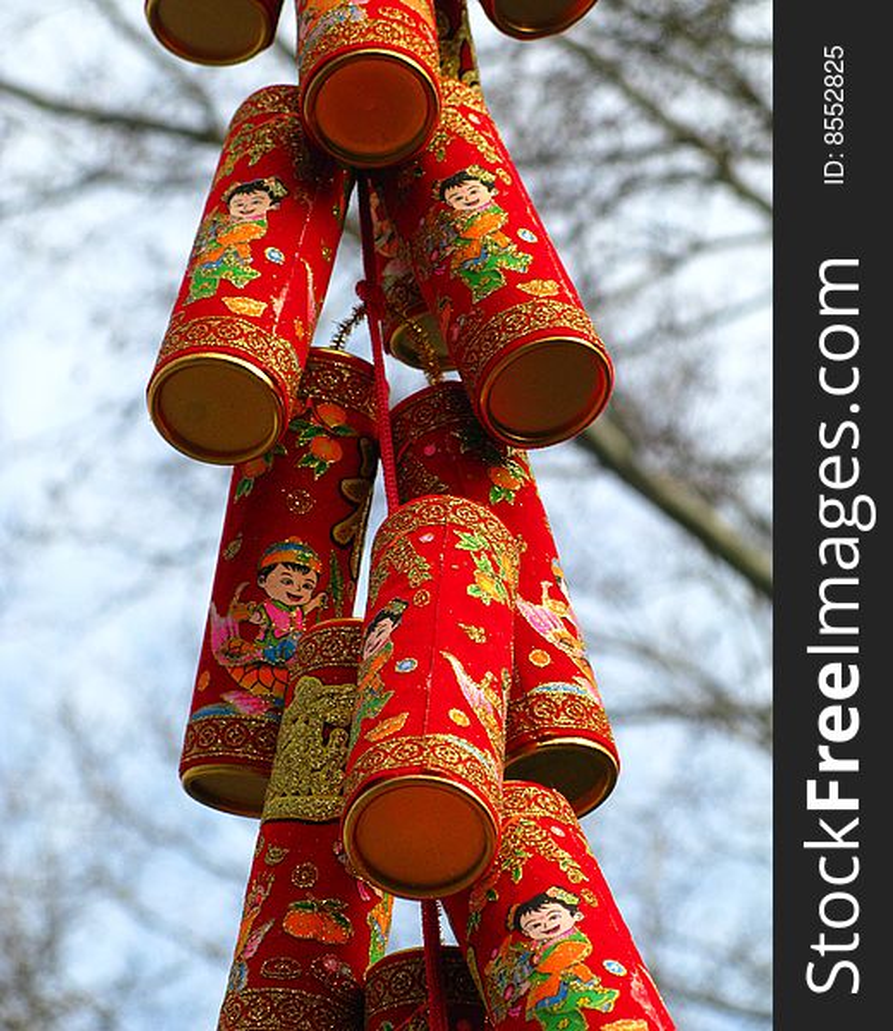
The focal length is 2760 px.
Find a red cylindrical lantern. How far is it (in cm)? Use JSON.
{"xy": [280, 578], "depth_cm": 110.7}
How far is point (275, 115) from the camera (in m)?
1.150
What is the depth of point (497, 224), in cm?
110.8
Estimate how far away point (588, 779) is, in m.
1.074
